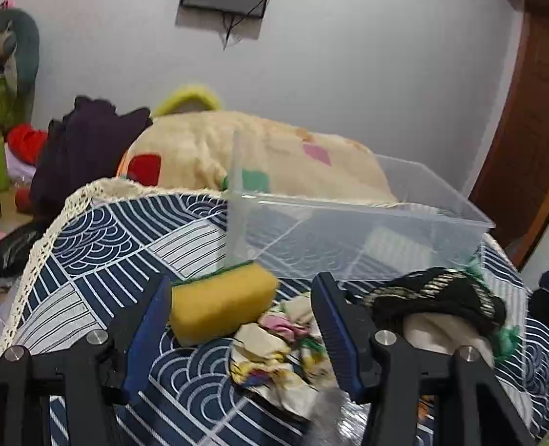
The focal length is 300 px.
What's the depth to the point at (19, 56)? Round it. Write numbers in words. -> thirty-four inches
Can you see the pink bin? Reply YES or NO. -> NO
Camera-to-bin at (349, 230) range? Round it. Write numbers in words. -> eight inches
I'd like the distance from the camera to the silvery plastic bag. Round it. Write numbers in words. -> four inches
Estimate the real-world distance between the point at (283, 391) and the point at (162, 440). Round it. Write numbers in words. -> three inches
